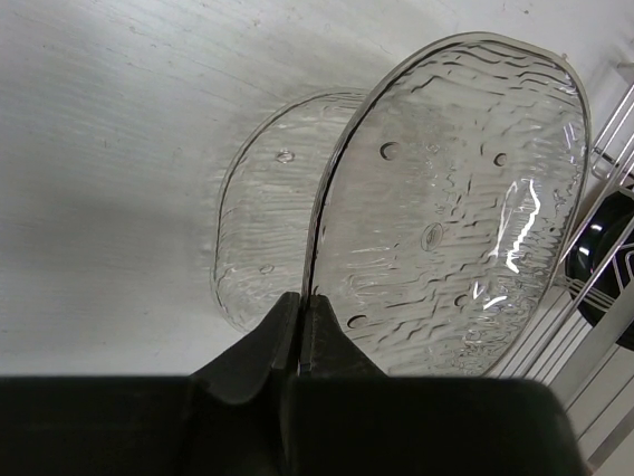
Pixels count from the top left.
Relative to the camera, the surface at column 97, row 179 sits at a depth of 17.8 cm.
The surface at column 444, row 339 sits 19.5 cm from the camera.
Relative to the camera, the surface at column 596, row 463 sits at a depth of 52.8 cm.
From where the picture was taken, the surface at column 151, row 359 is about 23.7 cm away.
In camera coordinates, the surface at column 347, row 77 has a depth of 21.1 cm.
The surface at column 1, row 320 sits 18.7 cm from the camera.
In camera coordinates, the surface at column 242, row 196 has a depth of 21.5 cm.
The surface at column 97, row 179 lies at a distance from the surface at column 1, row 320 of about 7.6 cm.
